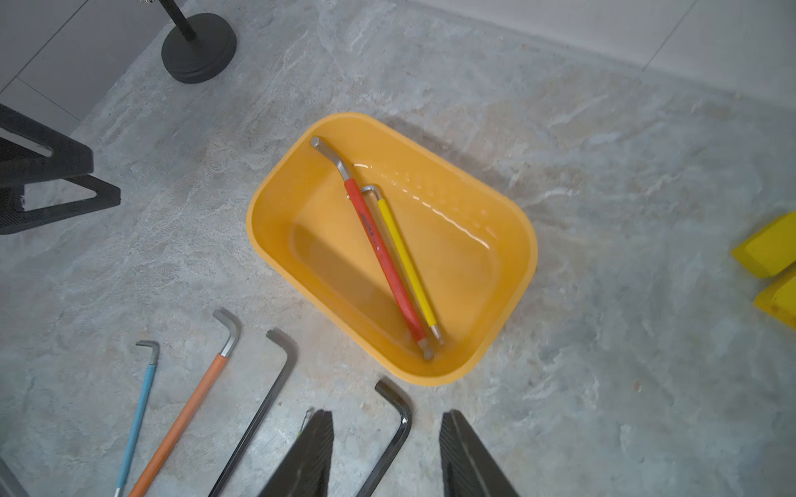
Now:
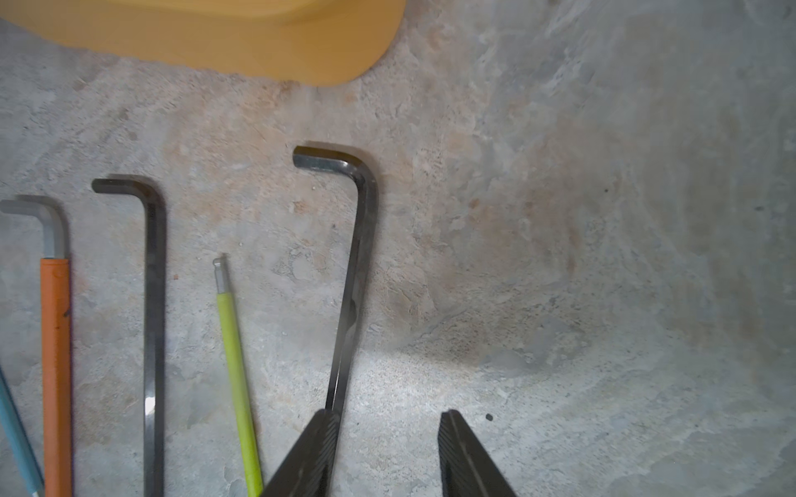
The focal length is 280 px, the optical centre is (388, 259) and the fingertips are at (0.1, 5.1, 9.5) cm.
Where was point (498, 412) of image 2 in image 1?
out of view
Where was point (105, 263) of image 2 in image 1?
[246, 371]
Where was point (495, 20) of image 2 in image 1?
[500, 374]
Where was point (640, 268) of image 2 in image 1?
out of view
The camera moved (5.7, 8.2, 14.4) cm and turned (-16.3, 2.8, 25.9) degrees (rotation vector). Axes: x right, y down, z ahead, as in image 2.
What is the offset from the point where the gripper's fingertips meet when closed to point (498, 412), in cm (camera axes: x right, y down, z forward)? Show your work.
In image 1: out of view, so can't triangulate
Estimated depth ≈ 14.8 cm
Right of the camera ≈ 5.9 cm
Down from the camera ≈ 7.5 cm
Offset = (right, down, depth) - fingertips = (5.9, 7.5, 14.8) - (0.1, 5.1, 9.5) = (5.8, 2.4, 5.3) cm
Is that point where the fingertips would close? no
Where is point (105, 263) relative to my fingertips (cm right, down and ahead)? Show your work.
In image 1: (246, 371)
Lens distortion: small
With the camera's turn undone = (246, 371) rotated by (16.3, -2.8, -25.9) degrees = (285, 338)
Shift in x = 285 - 105 = 180 px
Pixels from centre = 285 - 388 = -103 px
Depth = (focal length · move right - pixels from centre · move ahead) / shift = (280 · 5.7 - (-103) · 14.4) / 180 = (1596 - (-1483.2)) / 180 = 3079.2 / 180 = 17.1 cm
Right of the camera = (x - centre x) · depth / focal length = (105 - 388) · 17.1 / 280 = -17.3 cm
Down from the camera = (y - centre y) · depth / focal length = (263 - 259) · 17.1 / 280 = 0.2 cm
Offset = (right, down, depth) - fingertips = (-17.3, 0.2, 17.1) - (0.1, 5.1, 9.5) = (-17.4, -4.9, 7.6) cm
Is that point where the fingertips would close? no
